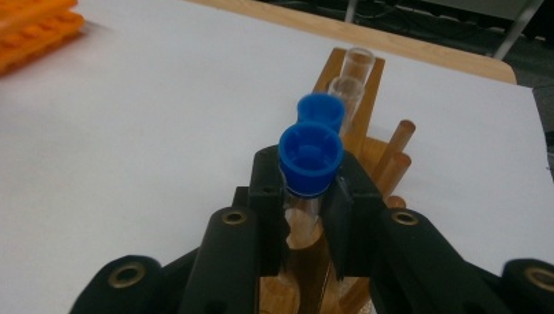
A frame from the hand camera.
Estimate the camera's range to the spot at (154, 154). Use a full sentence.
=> The spot at (154, 154) appears at a camera distance of 24.1 cm.
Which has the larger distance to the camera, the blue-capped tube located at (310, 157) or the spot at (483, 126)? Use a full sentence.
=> Given the blue-capped tube located at (310, 157) and the spot at (483, 126), the farther one from the lens is the spot at (483, 126).
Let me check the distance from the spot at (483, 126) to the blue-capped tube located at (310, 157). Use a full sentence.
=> From the spot at (483, 126) to the blue-capped tube located at (310, 157) it is 27.3 cm.
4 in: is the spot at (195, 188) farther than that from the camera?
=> Yes.
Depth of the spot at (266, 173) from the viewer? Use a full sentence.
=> The spot at (266, 173) is at a depth of 8.4 cm.
